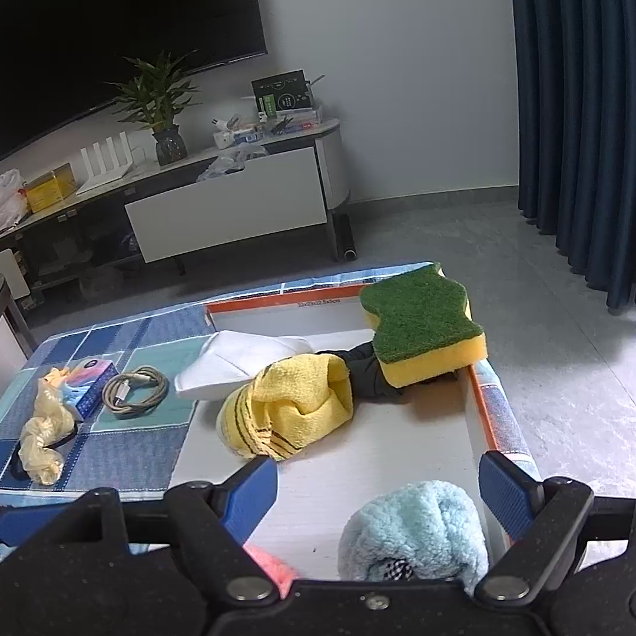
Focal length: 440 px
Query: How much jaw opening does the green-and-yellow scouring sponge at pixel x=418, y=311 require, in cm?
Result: The estimated width of the green-and-yellow scouring sponge at pixel x=418, y=311 is 6.5 centimetres.
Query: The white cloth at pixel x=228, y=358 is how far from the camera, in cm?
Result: From the viewpoint of this photo, the white cloth at pixel x=228, y=358 is 31.5 centimetres away.
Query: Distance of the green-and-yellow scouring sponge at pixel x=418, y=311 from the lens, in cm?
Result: In camera coordinates, the green-and-yellow scouring sponge at pixel x=418, y=311 has a depth of 29.1 centimetres.
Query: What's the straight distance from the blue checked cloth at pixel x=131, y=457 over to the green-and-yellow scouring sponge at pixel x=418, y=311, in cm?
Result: As the crow flies, the blue checked cloth at pixel x=131, y=457 to the green-and-yellow scouring sponge at pixel x=418, y=311 is 25.8 centimetres.
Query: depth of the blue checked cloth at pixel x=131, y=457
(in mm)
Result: The blue checked cloth at pixel x=131, y=457 has a depth from the camera of 316 millimetres.
